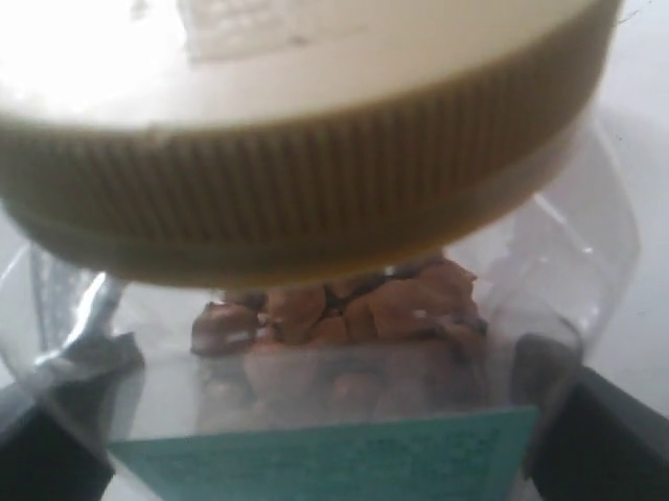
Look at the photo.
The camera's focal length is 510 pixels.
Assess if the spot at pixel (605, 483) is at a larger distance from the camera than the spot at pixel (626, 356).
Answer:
No
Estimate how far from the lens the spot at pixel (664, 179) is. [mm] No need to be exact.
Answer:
230
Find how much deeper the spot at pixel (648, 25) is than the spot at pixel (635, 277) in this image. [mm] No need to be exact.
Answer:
117
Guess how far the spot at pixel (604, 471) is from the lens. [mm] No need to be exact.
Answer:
87
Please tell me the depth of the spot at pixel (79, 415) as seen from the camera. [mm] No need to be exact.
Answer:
92
